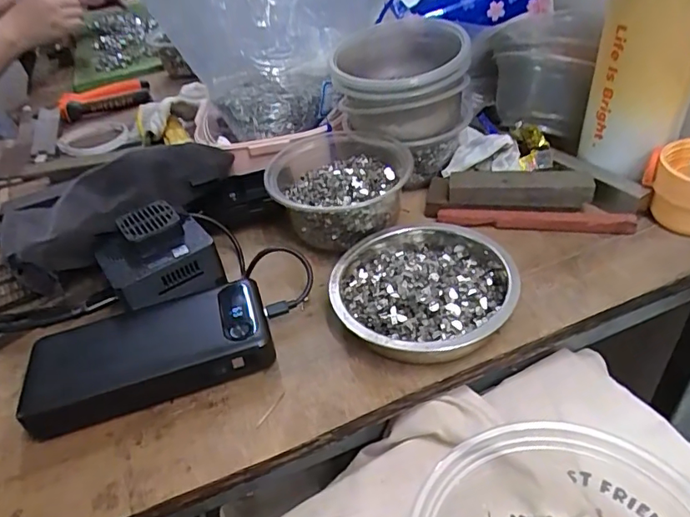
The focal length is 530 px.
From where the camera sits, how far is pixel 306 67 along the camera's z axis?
0.52m

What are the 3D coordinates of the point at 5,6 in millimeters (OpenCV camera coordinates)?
(-597, -444, 925)

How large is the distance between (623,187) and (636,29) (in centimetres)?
11.3

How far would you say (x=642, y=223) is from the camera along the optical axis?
409 millimetres

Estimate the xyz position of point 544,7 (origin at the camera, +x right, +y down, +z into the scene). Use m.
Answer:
(0.185, -0.234, 0.489)

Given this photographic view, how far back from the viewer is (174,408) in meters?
0.33

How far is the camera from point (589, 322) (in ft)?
1.14

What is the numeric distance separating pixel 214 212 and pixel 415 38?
245 millimetres

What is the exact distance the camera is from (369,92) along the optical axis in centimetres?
42.8

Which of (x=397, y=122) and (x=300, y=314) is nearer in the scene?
(x=300, y=314)

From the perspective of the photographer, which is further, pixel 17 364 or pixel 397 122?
pixel 397 122

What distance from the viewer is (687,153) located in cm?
40.2

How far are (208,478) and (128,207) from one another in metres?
0.23

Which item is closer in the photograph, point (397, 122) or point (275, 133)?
point (397, 122)

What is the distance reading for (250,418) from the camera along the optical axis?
318mm

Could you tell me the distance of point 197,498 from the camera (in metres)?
0.29

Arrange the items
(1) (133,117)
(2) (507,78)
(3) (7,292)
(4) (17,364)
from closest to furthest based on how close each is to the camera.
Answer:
(4) (17,364) < (3) (7,292) < (2) (507,78) < (1) (133,117)

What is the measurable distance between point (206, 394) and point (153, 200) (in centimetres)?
17.2

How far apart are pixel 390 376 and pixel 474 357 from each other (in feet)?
0.18

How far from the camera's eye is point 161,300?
15.19 inches

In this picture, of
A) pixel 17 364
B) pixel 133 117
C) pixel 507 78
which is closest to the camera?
pixel 17 364

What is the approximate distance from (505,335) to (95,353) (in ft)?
0.88

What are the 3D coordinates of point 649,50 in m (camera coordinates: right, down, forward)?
(0.211, -0.145, 0.365)
